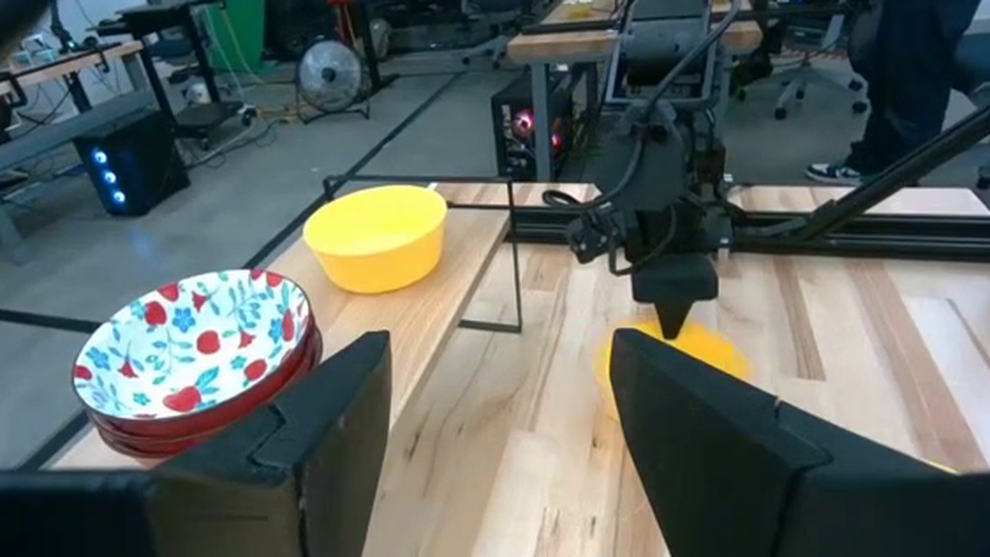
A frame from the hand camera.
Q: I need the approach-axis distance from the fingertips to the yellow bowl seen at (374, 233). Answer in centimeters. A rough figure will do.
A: 36 cm
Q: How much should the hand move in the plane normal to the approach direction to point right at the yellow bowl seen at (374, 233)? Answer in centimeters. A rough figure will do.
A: Left by 8 cm; down by 9 cm
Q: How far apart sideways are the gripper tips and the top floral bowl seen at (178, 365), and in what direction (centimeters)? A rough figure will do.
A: Left by 17 cm
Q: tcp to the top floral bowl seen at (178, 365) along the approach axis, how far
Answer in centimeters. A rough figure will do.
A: 20 cm
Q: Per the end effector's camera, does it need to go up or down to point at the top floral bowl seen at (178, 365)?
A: Down
